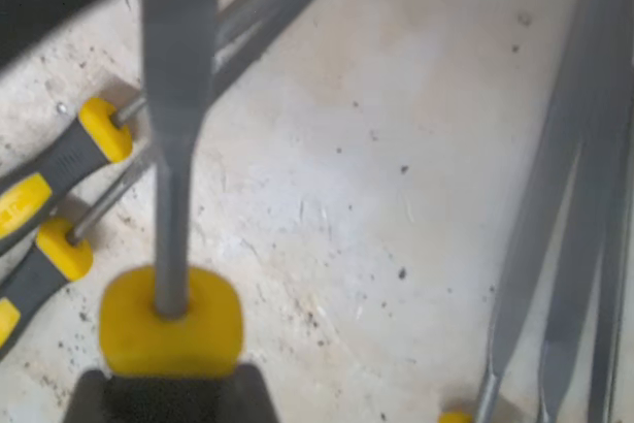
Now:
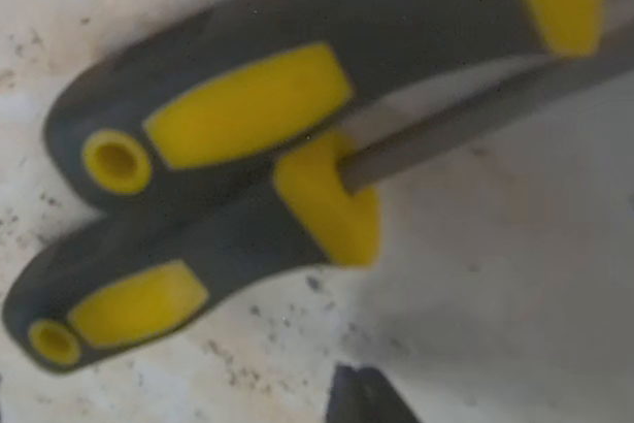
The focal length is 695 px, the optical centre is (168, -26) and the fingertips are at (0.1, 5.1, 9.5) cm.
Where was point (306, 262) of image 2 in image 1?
[59, 285]
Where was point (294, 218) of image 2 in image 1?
[48, 258]
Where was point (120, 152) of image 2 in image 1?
out of view
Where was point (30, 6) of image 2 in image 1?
out of view
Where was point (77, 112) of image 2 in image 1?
out of view
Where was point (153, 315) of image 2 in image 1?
out of view
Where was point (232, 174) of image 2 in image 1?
[18, 240]
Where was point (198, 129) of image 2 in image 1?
[0, 220]
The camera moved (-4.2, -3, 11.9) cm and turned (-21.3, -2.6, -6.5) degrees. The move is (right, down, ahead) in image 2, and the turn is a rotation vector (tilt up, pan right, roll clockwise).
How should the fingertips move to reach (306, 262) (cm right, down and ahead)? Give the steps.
In image 1: (59, 285)
Lens distortion: small
Corrected for the turn = (59, 285) rotated by (21.3, 2.6, 6.5) degrees = (82, -3)
Shift in y = -3 - 262 = -265 px
Pixels from centre = -3 - (-26) = 23 px
Depth = (focal length × move down - pixels from centre × move ahead) / shift = (695 × (-3) - 23 × 11.9) / (-265) = (-2085 - 273.7) / (-265) = -2358.7 / (-265) = 8.9 cm
Right of the camera ≈ 1.8 cm
Down from the camera ≈ 3.4 cm
From the fingertips = (right, down, depth) - fingertips = (1.8, 3.4, 8.9) - (0.1, 5.1, 9.5) = (1.7, -1.7, -0.6) cm
Between the fingers? maybe
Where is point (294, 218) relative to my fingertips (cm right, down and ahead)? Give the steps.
In image 1: (48, 258)
Lens distortion: small, but non-square pixels can throw off triangulation
Depth by eye ≈ 7.9 cm
Right of the camera ≈ 1.4 cm
Down from the camera ≈ 2.6 cm
From the fingertips = (right, down, depth) - fingertips = (1.4, 2.6, 7.9) - (0.1, 5.1, 9.5) = (1.3, -2.5, -1.6) cm
Between the fingers? no
